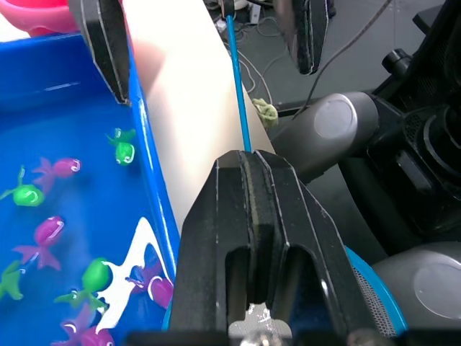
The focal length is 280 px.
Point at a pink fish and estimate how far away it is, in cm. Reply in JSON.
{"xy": [66, 167], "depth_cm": 23.8}
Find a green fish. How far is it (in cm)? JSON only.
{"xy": [125, 151], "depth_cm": 24.2}
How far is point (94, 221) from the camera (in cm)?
22.2
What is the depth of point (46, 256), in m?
0.21
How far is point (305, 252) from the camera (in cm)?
5.6
